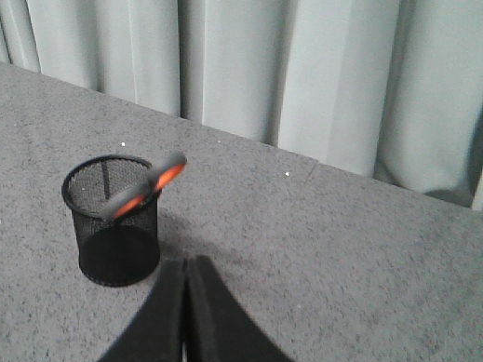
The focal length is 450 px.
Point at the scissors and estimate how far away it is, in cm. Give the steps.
Location: (161, 174)
Edges: (103, 218), (185, 157)
Apparent size = sqrt((185 - 103)**2 + (218 - 157)**2) = 102 px
Real size ~ 8.4 cm
Depth = focal length * real size / apparent size = 450 * 8.4 / 102 = 37.1 cm
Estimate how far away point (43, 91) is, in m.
0.731
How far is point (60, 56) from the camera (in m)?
0.732
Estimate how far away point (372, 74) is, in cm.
50.9
